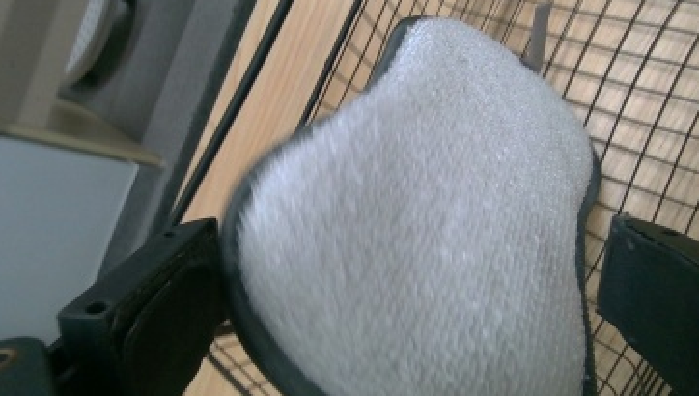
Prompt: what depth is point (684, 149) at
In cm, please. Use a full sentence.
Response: Point (684, 149) appears at a camera distance of 16.7cm.

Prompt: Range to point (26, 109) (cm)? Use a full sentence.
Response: The z-distance from the camera to point (26, 109) is 99.8cm.

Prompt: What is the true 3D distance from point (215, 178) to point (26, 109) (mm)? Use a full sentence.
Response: The straight-line distance between point (215, 178) and point (26, 109) is 948mm.

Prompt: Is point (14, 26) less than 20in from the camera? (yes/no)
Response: No

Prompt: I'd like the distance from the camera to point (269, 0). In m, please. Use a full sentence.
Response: Point (269, 0) lies at roughly 0.316m from the camera.

